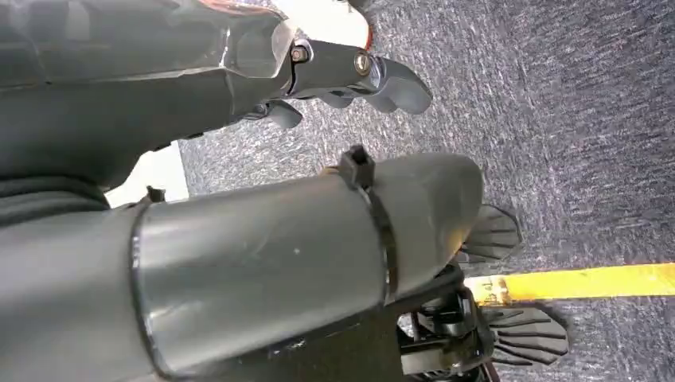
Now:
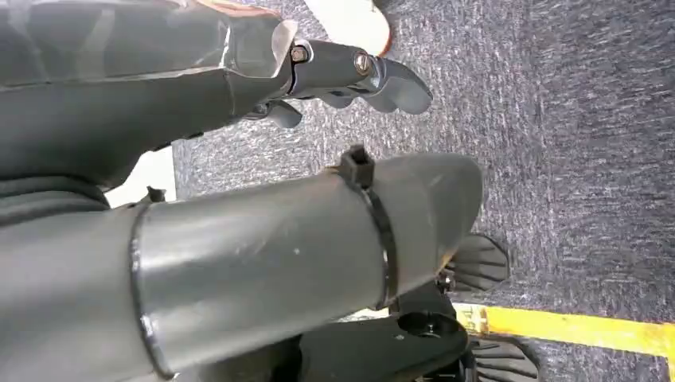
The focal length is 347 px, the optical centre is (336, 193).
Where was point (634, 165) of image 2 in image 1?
[622, 109]
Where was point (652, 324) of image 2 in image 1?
[671, 263]
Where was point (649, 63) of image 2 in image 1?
[619, 8]
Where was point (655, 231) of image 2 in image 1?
[657, 169]
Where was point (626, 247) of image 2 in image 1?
[630, 190]
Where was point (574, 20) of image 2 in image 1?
out of view
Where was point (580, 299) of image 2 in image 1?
[596, 251]
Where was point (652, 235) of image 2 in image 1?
[654, 174]
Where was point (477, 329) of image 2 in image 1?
[500, 300]
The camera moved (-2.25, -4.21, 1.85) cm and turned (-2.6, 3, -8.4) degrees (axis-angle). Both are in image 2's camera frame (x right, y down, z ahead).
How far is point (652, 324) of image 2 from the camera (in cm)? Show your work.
Same point in image 1: (671, 263)
Lens distortion: small
With the camera's turn undone = (671, 263) rotated by (2.6, -3, 8.4) degrees = (623, 288)
Parallax in y = 288 - 324 = -36 px
Pixels from centre = 288 - 193 = 95 px
Depth = (focal length * move down - pixels from centre * move ahead) / parallax = (347 * (-4.21) - 95 * 1.85) / (-36) = (-1460.87 - 175.75) / (-36) = -1636.62 / (-36) = 45.5 cm
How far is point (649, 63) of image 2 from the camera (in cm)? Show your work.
Same point in image 1: (619, 8)
Lens distortion: small
With the camera's turn undone = (619, 8) rotated by (2.6, -3, 8.4) degrees = (620, 37)
Parallax in x = 620 - 649 = -29 px
Pixels from centre = 620 - 336 = 284 px
Depth = (focal length * move right - pixels from centre * move ahead) / parallax = (347 * (-2.25) - 284 * 1.85) / (-29) = (-780.75 - 525.4) / (-29) = -1306.15 / (-29) = 45.0 cm
